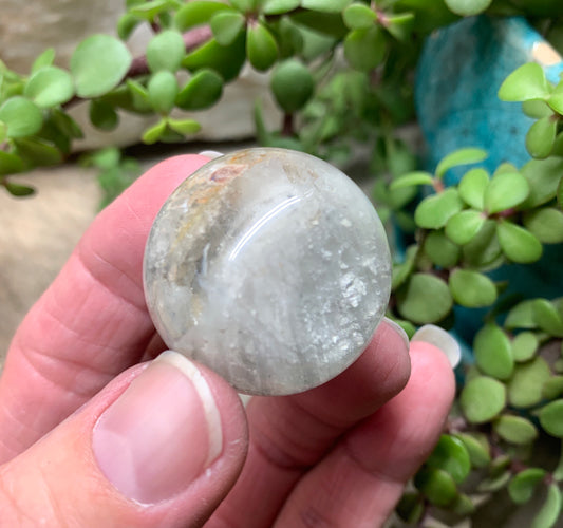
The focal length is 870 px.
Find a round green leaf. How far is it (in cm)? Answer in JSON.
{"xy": [98, 64], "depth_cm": 16.9}
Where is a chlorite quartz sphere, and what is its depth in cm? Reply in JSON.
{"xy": [268, 270], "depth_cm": 12.1}
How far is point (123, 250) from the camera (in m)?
0.164
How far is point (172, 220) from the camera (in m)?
0.126
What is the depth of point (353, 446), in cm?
16.9
